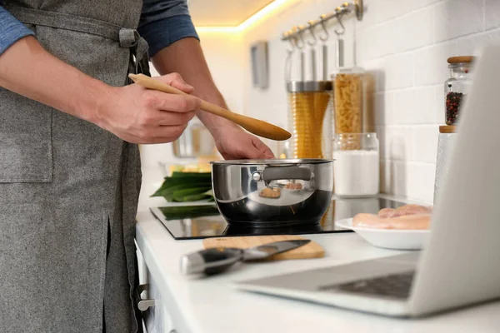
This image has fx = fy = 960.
The distance from the camera to the white canister @ 443,155 is 172 centimeters.
Between the laptop keyboard and the point at 63,4, the one that lies farther from the camera is the point at 63,4.
Between the laptop keyboard @ 379,285 and the wooden spoon @ 218,111, the distance is 58 centimeters.
Measured from the camera, the knife is 131 centimeters away.
Of the white plate and the wooden spoon, the lower depth value goes to the white plate.
Between the point at 472,224 and the stainless steel saucepan, the one that lies farther from the camera is the stainless steel saucepan.
Of the two, the point at 453,197 and the point at 17,210, the farther is the point at 17,210.
The actual distance between the white plate @ 388,236 and the white canister @ 443,155 is close to 36 centimeters.
